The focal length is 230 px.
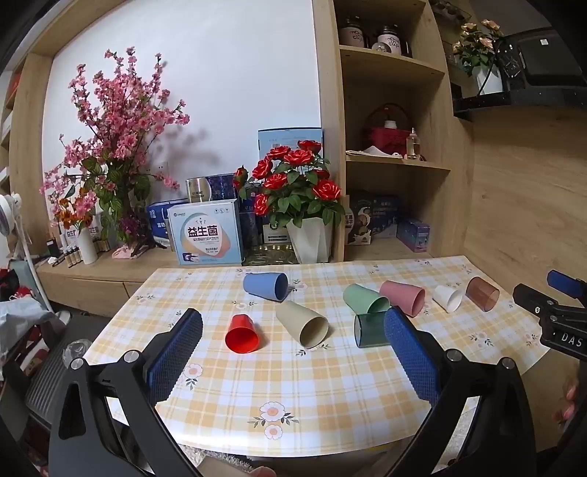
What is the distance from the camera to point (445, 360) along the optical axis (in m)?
0.06

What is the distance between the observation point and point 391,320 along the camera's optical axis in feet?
0.34

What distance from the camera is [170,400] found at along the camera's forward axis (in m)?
0.28

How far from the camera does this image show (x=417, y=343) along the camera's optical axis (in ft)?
0.25

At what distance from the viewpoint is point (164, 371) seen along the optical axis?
7.0 cm

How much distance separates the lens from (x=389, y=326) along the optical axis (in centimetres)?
10.7

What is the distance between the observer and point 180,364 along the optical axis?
0.274 feet

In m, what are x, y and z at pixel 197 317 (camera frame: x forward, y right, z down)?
(0.106, -0.049, 0.038)

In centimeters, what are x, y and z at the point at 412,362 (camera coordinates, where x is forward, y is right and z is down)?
(7.8, 5.2, 5.1)

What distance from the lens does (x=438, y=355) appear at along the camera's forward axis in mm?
69

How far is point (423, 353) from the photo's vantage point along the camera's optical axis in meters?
0.07

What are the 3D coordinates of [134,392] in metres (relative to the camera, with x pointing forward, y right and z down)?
(0.049, -0.053, 0.049)
